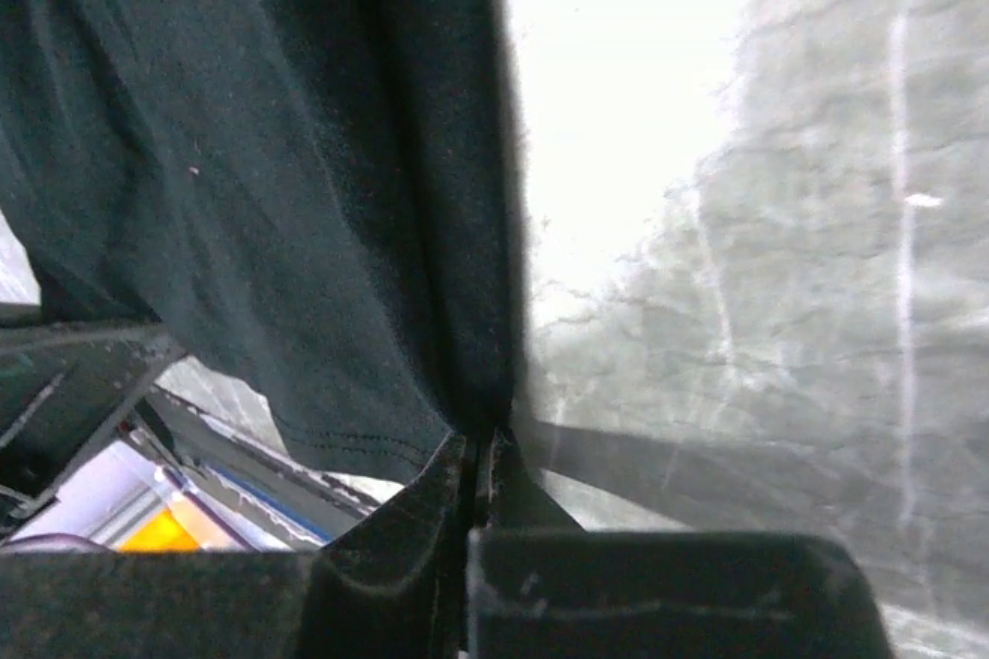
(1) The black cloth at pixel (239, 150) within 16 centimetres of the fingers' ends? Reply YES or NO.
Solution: YES
